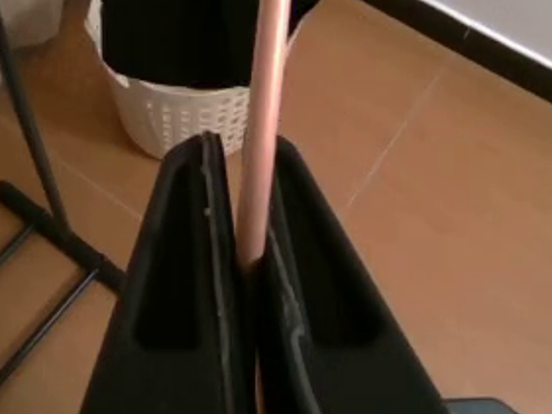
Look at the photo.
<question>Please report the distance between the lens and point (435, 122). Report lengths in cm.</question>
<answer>Approximately 156 cm.</answer>
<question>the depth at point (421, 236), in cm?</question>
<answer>About 142 cm.</answer>
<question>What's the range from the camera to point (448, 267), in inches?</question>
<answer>Roughly 55 in from the viewpoint.</answer>
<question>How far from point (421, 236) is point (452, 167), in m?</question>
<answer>Around 0.20 m, point to point.</answer>
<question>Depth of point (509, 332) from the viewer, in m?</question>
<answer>1.34 m from the camera.</answer>
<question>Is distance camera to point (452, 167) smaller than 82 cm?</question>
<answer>No</answer>
